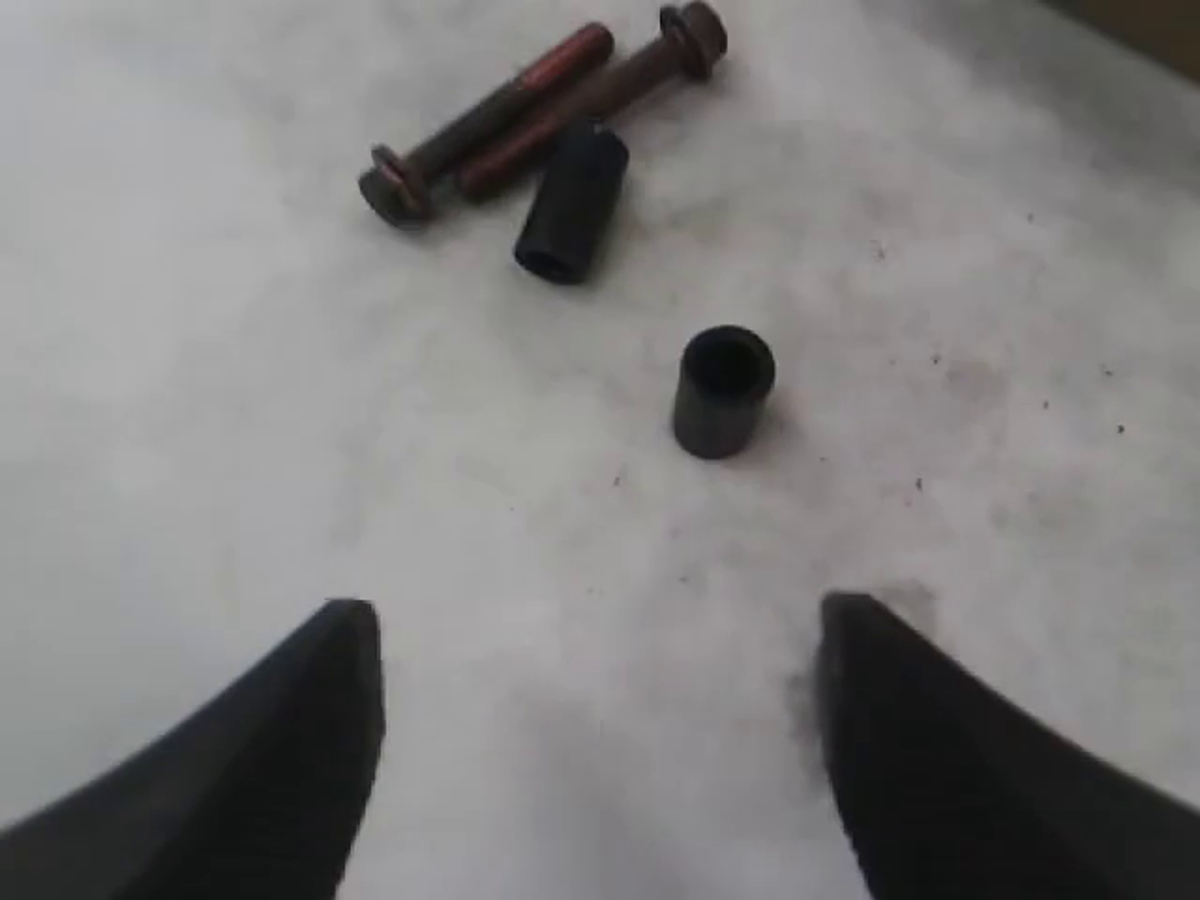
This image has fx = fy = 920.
Tell me the distance between the camera and the short black cylindrical sleeve at pixel column 726, row 389. No need to be exact.
I'd say 19cm.
Looking at the picture, what's the actual width of the short black cylindrical sleeve at pixel column 726, row 389? No need to be exact.
Best guess: 2cm.
